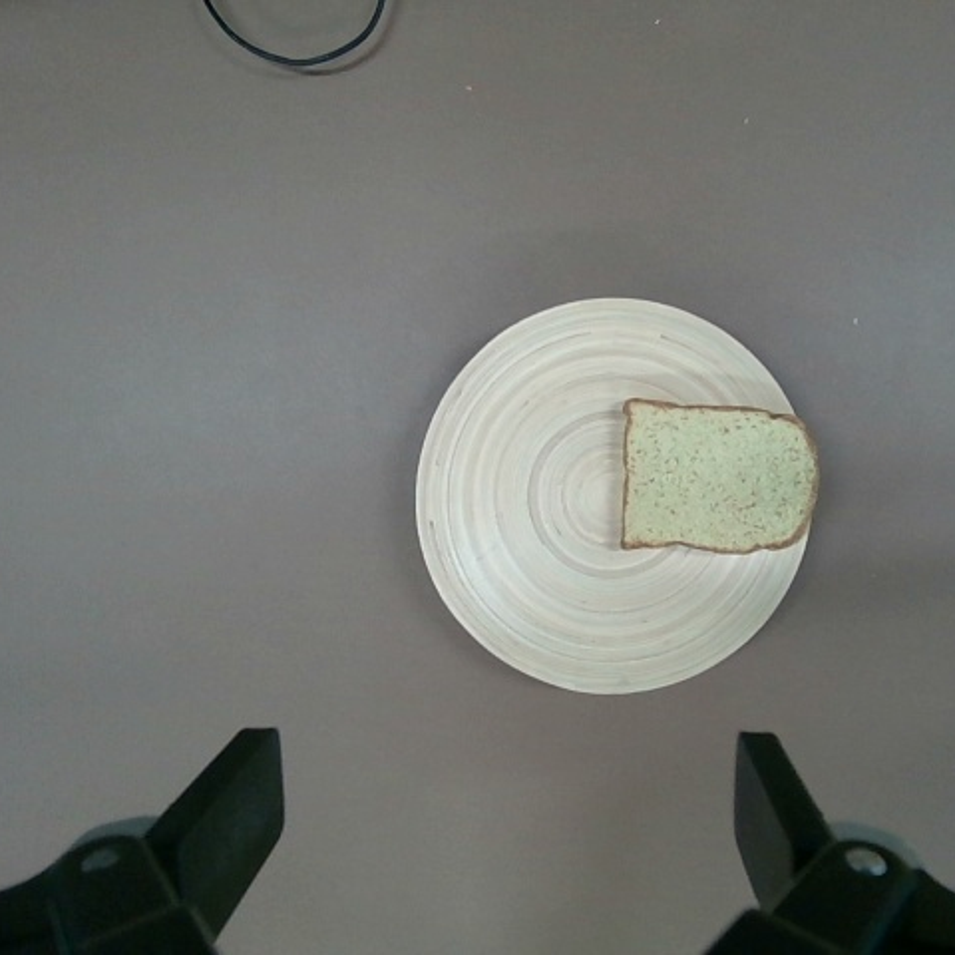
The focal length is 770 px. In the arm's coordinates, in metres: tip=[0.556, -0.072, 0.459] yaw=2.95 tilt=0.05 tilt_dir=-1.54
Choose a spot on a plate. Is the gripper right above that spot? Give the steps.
Plate: at (532, 568)
Spot straight below the gripper: (551, 540)
Gap right in the image ≈ -0.016 m
Gap up in the image ≈ -0.021 m
Image right, in the arm's axes = (cos(yaw), sin(yaw)) = (cos(2.95), sin(2.95)) = (-0.982, 0.190)
Image up, in the arm's axes = (-sin(yaw), cos(yaw)) = (-0.190, -0.982)
Move = gap right * image right + gap up * image up = -0.016 * (-0.982, 0.190) + (-0.021) * (-0.190, -0.982) = (0.020, 0.018) m
New position = tip + move = (0.556, -0.072) + (0.020, 0.018) = (0.576, -0.054) m
Length of the move = sqrt(0.020^2 + 0.018^2) = 0.027 m
Lined up (within 0.02 m)? 0.027 >= 0.02, so no
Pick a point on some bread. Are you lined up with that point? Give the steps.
Bread: at (721, 478)
Spot straight below the gripper: (551, 540)
Gap right in the image ≈ 0.128 m
Gap up in the image ≈ 0.048 m
Image right, in the arm's axes = (cos(yaw), sin(yaw)) = (cos(2.95), sin(2.95)) = (-0.982, 0.190)
Image up, in the arm's axes = (-sin(yaw), cos(yaw)) = (-0.190, -0.982)
Move = gap right * image right + gap up * image up = 0.128 * (-0.982, 0.190) + 0.048 * (-0.190, -0.982) = (-0.135, -0.023) m
New position = tip + move = (0.556, -0.072) + (-0.135, -0.023) = (0.421, -0.095) m
Length of the move = sqrt((-0.135)^2 + (-0.023)^2) = 0.137 m
Lined up (within 0.02 m)? 0.137 >= 0.02, so no
